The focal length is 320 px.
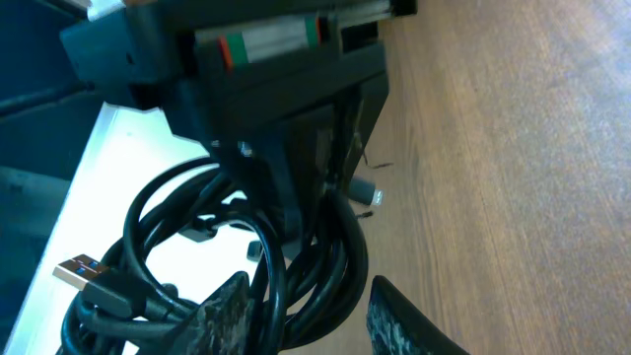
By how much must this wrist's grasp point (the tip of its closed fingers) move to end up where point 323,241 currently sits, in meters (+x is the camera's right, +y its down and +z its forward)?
(0.004, -0.011, 0.023)

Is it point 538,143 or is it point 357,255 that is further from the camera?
point 538,143

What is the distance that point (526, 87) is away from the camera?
0.38m

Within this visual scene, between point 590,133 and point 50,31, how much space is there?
3.232 ft

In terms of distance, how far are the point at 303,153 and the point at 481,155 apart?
36.7 centimetres

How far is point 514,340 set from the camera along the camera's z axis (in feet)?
1.01

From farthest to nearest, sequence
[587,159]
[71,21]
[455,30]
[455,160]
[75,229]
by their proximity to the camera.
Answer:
1. [71,21]
2. [75,229]
3. [455,30]
4. [455,160]
5. [587,159]

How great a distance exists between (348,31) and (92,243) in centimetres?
60.5

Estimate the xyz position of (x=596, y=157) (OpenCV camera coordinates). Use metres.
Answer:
(0.268, -0.020, 0.302)

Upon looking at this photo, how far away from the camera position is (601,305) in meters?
0.27

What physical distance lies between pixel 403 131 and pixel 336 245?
16.81 inches

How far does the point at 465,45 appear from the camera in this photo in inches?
18.24

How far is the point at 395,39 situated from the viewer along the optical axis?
59.5 centimetres

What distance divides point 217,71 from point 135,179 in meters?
0.64

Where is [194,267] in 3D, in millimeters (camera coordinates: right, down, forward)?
(-237, 175, 622)

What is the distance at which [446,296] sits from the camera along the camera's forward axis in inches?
14.78

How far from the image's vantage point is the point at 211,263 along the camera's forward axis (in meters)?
0.65

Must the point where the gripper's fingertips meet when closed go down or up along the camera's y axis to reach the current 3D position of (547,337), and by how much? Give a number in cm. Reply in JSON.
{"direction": "down", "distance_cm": 11.2}

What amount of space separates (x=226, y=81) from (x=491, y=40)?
18.86 inches

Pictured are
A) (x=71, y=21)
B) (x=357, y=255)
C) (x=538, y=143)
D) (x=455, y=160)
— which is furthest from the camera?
(x=71, y=21)

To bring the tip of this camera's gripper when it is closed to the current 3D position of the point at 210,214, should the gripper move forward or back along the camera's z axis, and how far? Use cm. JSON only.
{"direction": "forward", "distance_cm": 4.5}

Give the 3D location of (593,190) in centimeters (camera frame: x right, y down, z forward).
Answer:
(25.9, 1.2, 29.6)

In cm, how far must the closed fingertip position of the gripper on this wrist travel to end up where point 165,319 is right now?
6.0

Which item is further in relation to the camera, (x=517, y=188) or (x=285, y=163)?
(x=517, y=188)

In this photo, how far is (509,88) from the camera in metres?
0.39

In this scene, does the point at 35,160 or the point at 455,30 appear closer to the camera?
the point at 455,30

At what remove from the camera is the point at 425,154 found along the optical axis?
0.46 m
